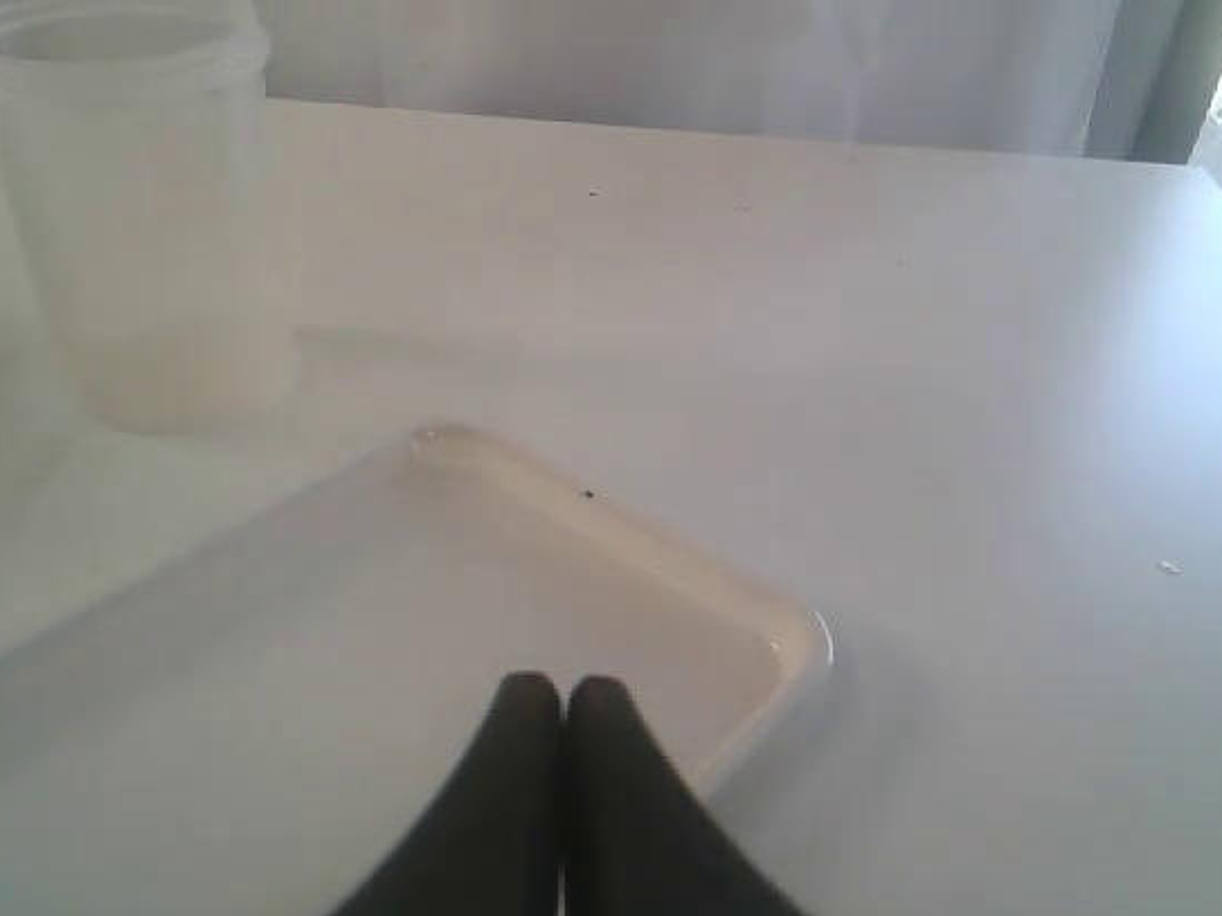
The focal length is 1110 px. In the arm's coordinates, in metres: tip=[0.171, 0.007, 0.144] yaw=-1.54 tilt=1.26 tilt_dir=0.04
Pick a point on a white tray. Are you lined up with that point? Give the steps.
White tray: at (91, 833)
Where the gripper would land if lowered vertically: below the image
Error right in the image ≈ -0.118 m
Error up in the image ≈ 0.097 m
Image right, in the arm's axes = (cos(yaw), sin(yaw)) = (cos(-1.54), sin(-1.54)) = (0.031, -1.000)
Image up, in the arm's axes = (-sin(yaw), cos(yaw)) = (1.000, 0.031)
Move = error right × image right + error up × image up = -0.118 × (0.031, -1.000) + 0.097 × (1.000, 0.031) = (0.093, 0.121) m
Target = tip + move = (0.171, 0.007) + (0.093, 0.121) = (0.264, 0.128) m
Distance to move = √(0.093² + 0.121²) = 0.153 m
Lined up (within 0.02 m)? 0.153 ≥ 0.02, so no
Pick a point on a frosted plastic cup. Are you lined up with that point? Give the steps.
Frosted plastic cup: at (127, 102)
Where the gripper would land if lowered vertically: below the image
Error right in the image ≈ -0.130 m
Error up in the image ≈ 0.267 m
Image right, in the arm's axes = (cos(yaw), sin(yaw)) = (cos(-1.54), sin(-1.54)) = (0.031, -1.000)
Image up, in the arm's axes = (-sin(yaw), cos(yaw)) = (1.000, 0.031)
Move = error right × image right + error up × image up = -0.130 × (0.031, -1.000) + 0.267 × (1.000, 0.031) = (0.263, 0.138) m
Target = tip + move = (0.171, 0.007) + (0.263, 0.138) = (0.434, 0.145) m
Distance to move = √(0.263² + 0.138²) = 0.297 m
Lined up (within 0.02 m)? 0.297 ≥ 0.02, so no
